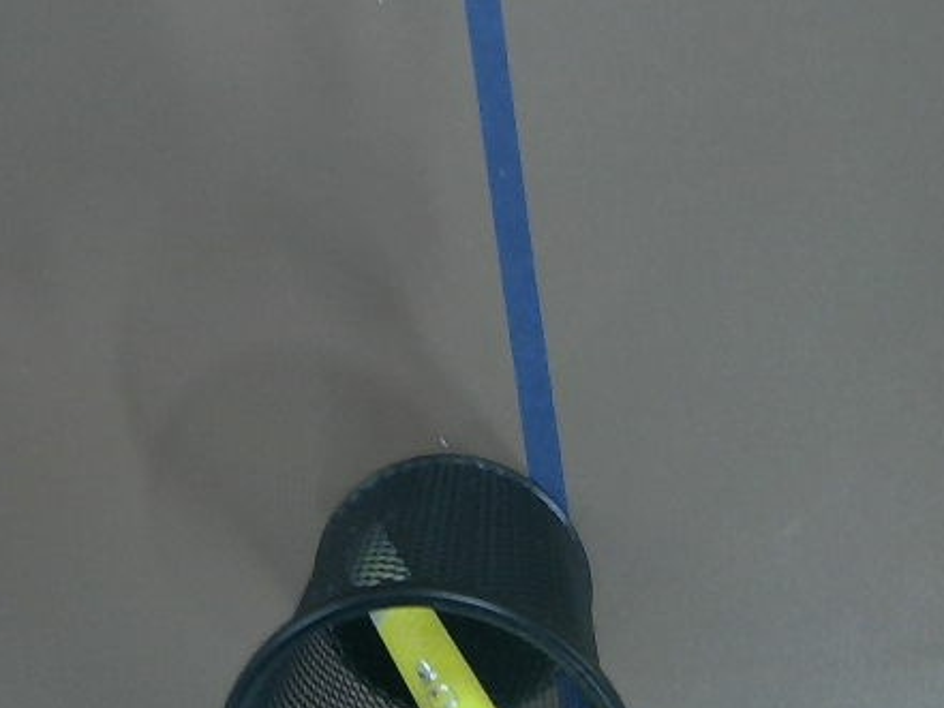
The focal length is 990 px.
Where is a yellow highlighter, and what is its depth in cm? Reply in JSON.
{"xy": [450, 698], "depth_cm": 25.1}
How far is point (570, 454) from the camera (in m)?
0.293
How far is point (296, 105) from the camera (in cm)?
29.3
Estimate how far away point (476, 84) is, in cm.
28.6
